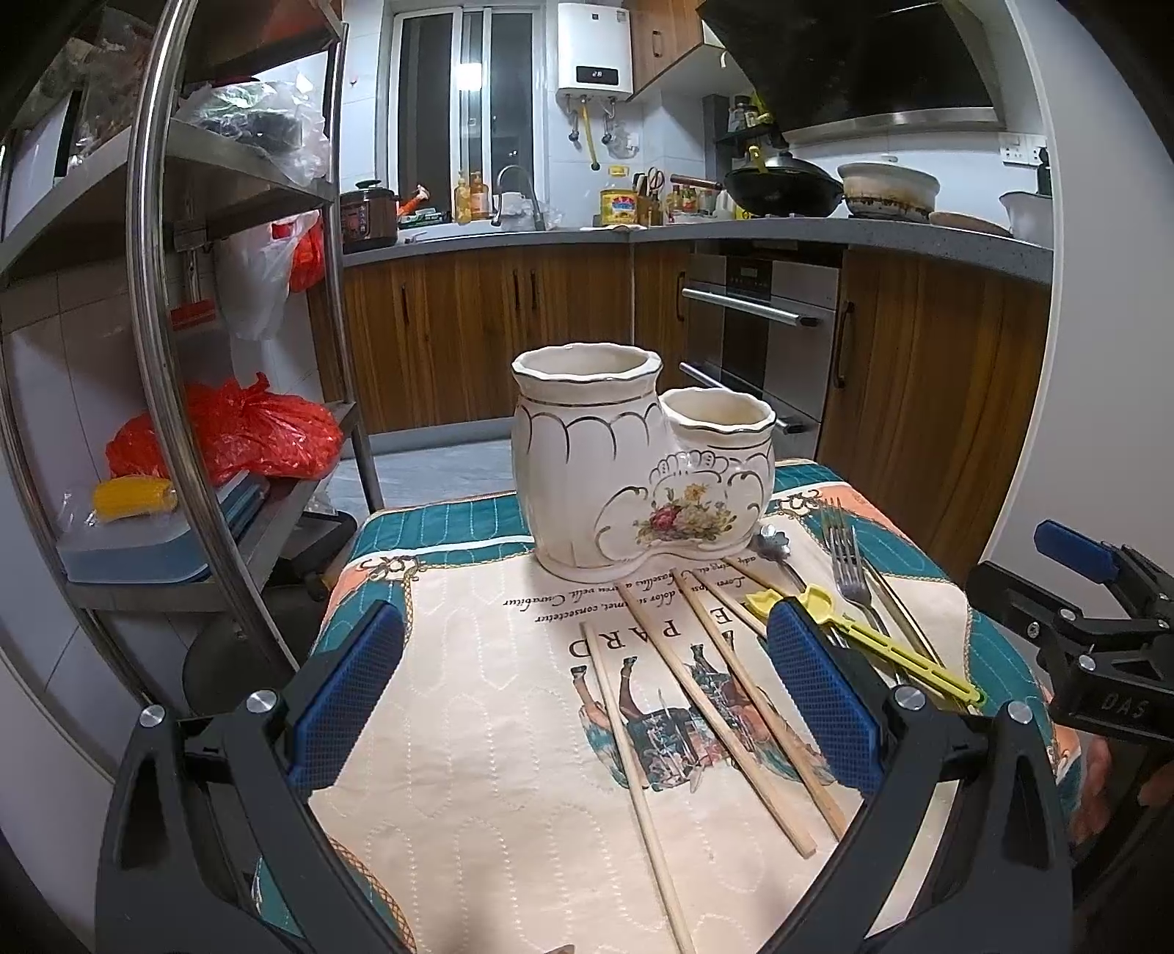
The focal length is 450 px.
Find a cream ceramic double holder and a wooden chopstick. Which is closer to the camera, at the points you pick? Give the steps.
Cream ceramic double holder: pixel (625, 475), depth ~ 23.9 cm
Wooden chopstick: pixel (792, 746), depth ~ 16.6 cm
Comparison: 16.6 < 23.9
Answer: wooden chopstick
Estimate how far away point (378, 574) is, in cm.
28.2
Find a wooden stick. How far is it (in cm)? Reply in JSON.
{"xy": [588, 634], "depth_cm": 24.2}
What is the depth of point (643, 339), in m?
1.58
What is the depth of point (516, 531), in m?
0.33
